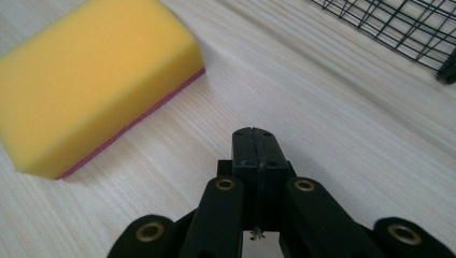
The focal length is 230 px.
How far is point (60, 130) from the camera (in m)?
0.113
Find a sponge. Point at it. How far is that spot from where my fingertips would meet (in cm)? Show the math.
Where the fingertips would meet: pixel (246, 142), depth ~ 11.2 cm
Sponge: pixel (100, 68), depth ~ 12.1 cm
Forward = object depth - fingertip depth = 12.1 - 11.2 = 0.9 cm
Right of the fingertips ~ -7.5 cm
Down from the fingertips ~ -3.8 cm
Distance = sqrt(forward**2 + right**2 + down**2) = sqrt(0.9**2 + (-7.5)**2 + (-3.8)**2) = 8.5 cm
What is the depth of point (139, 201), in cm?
12.9
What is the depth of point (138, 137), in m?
0.140
